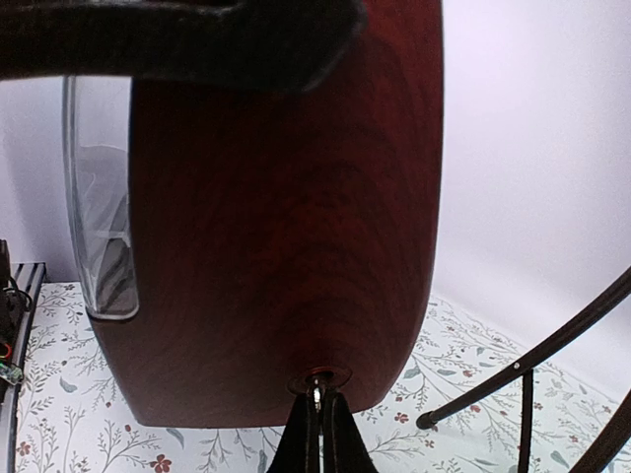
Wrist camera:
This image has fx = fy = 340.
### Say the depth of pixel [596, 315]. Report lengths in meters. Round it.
0.15 meters

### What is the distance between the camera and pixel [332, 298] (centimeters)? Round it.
7 centimeters

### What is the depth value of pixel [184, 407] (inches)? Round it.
4 inches

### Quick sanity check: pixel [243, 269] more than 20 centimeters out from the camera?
no

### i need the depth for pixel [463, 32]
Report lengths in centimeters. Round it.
61 centimeters

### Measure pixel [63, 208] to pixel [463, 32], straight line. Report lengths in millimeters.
875 millimeters

